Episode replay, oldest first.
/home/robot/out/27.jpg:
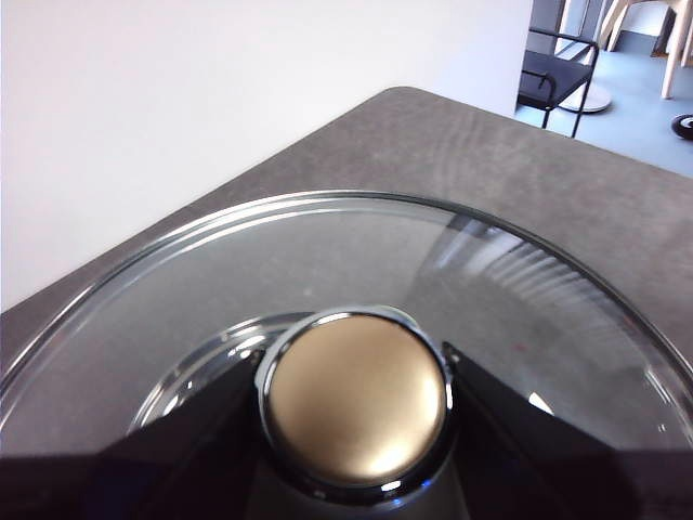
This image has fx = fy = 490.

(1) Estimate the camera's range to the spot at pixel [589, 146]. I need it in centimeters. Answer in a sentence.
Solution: From the viewpoint of this photo, the spot at pixel [589, 146] is 84.9 cm away.
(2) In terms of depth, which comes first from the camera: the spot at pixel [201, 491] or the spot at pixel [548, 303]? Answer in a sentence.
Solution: Between the spot at pixel [201, 491] and the spot at pixel [548, 303], the lens is nearest to the spot at pixel [201, 491].
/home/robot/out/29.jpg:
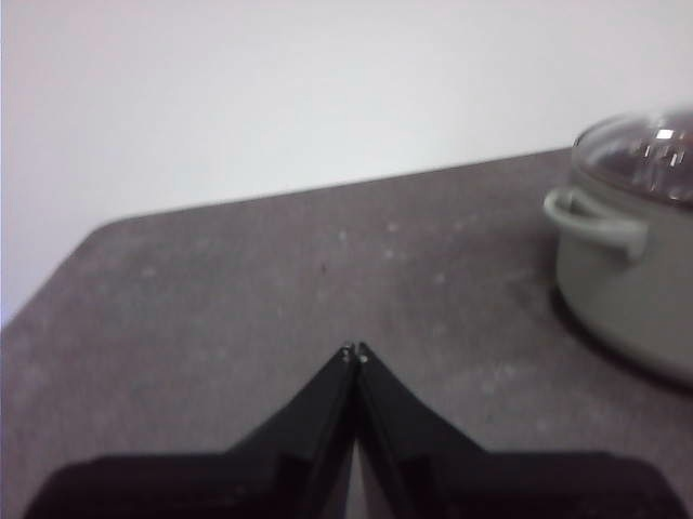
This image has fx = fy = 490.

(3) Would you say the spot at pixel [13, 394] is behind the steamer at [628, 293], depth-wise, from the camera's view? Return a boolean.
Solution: true
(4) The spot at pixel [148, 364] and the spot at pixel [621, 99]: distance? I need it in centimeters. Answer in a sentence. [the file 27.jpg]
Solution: Taking depth into account, the spot at pixel [148, 364] and the spot at pixel [621, 99] are 280.6 cm apart.
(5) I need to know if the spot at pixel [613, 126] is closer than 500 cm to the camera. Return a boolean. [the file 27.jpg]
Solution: true
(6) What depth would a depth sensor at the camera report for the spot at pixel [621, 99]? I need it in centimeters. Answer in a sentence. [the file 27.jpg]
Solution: Looking through the camera, the spot at pixel [621, 99] is about 248.2 cm away.
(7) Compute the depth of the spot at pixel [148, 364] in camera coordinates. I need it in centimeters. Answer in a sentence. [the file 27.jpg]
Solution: The camera sees the spot at pixel [148, 364] at a depth of 22.8 cm.
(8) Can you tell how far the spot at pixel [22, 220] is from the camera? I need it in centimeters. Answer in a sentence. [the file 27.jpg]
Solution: From where the picture was taken, the spot at pixel [22, 220] is about 60.5 cm away.
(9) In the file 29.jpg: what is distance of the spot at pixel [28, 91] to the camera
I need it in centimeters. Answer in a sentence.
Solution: The distance between the camera and the spot at pixel [28, 91] comes out to 66.5 cm.
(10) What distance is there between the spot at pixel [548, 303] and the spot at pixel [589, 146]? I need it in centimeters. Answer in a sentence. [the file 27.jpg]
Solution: The segment joining the spot at pixel [548, 303] and the spot at pixel [589, 146] has a length of 75.6 cm.
